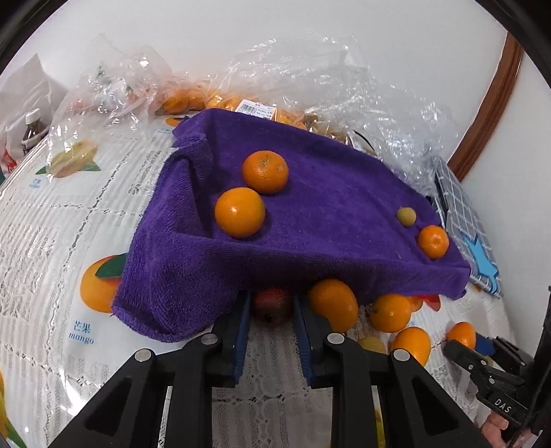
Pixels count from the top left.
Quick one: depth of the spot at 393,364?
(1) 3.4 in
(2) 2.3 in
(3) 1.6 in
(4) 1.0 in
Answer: (2) 2.3 in
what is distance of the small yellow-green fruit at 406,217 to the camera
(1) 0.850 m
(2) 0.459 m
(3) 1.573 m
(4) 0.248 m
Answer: (4) 0.248 m
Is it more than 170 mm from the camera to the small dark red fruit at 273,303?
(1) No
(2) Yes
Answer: (1) No
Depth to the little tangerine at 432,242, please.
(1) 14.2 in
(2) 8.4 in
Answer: (2) 8.4 in
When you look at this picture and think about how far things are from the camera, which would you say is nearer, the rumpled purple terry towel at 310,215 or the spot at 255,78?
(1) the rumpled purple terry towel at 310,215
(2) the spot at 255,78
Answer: (1) the rumpled purple terry towel at 310,215
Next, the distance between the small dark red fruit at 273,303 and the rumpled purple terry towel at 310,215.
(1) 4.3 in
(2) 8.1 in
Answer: (1) 4.3 in
